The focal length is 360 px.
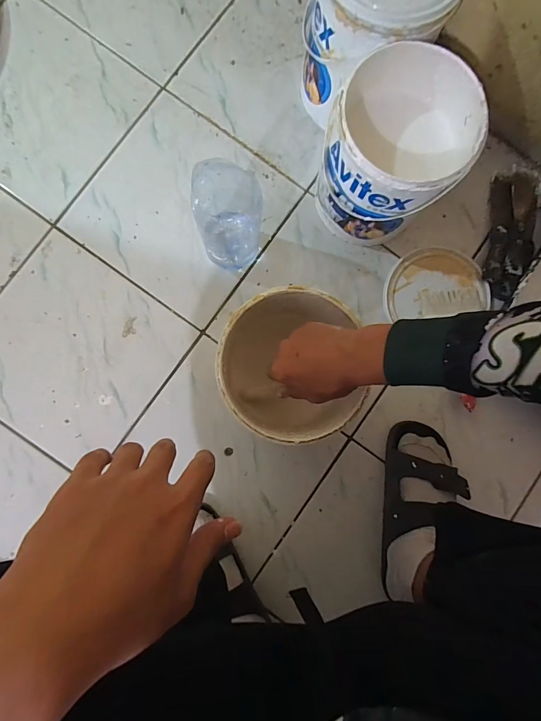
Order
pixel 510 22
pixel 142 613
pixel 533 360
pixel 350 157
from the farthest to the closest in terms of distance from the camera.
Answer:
pixel 510 22 → pixel 350 157 → pixel 533 360 → pixel 142 613

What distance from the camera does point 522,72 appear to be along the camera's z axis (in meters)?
0.547

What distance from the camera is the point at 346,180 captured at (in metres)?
0.475

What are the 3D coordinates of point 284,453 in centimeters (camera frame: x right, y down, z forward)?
(2.3, 15.4, 58.6)

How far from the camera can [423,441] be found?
0.575 meters

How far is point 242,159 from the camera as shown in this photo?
613 mm

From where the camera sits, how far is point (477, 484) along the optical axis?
1.971ft

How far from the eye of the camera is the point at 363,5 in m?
0.436

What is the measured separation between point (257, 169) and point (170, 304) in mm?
277

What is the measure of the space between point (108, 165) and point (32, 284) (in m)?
0.237

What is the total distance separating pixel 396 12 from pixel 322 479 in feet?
2.117

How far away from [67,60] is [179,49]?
0.189 metres

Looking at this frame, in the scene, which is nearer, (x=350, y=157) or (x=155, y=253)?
(x=350, y=157)

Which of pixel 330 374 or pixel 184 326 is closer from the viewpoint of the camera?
pixel 330 374

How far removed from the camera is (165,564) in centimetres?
18.4

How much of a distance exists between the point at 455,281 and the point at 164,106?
58.6 cm

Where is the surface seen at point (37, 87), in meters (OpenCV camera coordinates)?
(-0.393, -0.461, 0.600)

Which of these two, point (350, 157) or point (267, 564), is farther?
point (267, 564)

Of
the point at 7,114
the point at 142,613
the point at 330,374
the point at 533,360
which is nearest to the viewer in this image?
the point at 142,613

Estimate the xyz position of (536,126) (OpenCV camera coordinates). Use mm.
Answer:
(455, -401, 609)

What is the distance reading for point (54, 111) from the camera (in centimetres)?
60.1

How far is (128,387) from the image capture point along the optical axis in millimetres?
576

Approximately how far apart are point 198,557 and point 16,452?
49.9 cm
